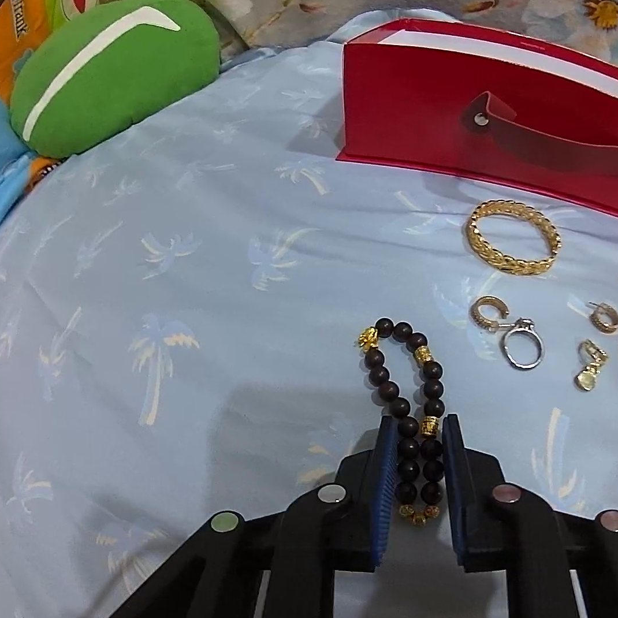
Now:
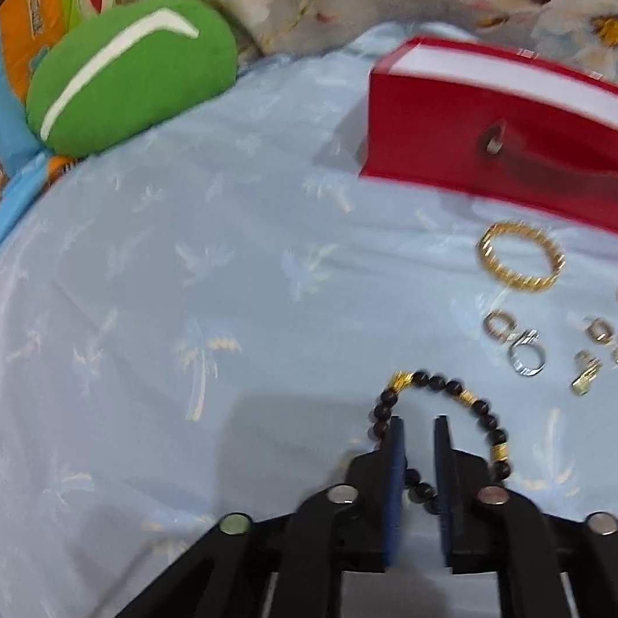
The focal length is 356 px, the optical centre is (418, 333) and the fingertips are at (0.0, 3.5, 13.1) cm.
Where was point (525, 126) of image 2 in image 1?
[513, 98]
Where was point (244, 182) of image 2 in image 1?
[217, 170]
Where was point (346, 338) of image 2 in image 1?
[314, 330]
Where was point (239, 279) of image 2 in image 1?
[203, 269]
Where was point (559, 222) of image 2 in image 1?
[555, 203]
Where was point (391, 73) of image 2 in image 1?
[365, 43]
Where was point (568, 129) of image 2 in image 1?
[559, 100]
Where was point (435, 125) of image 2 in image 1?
[415, 100]
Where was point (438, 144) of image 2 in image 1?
[419, 121]
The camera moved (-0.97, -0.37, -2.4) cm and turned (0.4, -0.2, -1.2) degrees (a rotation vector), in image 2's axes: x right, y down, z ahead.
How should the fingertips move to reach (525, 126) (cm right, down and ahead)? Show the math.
Match in image 1: (513, 98)
Lens distortion: too large to triangulate
Depth by eye: about 21.1 cm
Right of the camera: about 7.5 cm
Down from the camera: about -14.5 cm
Offset = (right, down, depth) - fingertips = (7.5, -14.5, 21.1) - (0.0, 3.5, 13.1) = (7.5, -18.0, 8.0) cm
Is that point where the fingertips would close? no
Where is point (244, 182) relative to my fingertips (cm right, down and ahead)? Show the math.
Match in image 1: (217, 170)
Lens distortion: too large to triangulate
Depth by eye: about 24.9 cm
Right of the camera: about -14.3 cm
Down from the camera: about -12.4 cm
Offset = (right, down, depth) - fingertips = (-14.3, -12.4, 24.9) - (0.0, 3.5, 13.1) = (-14.3, -15.9, 11.8) cm
Is that point where the fingertips would close? no
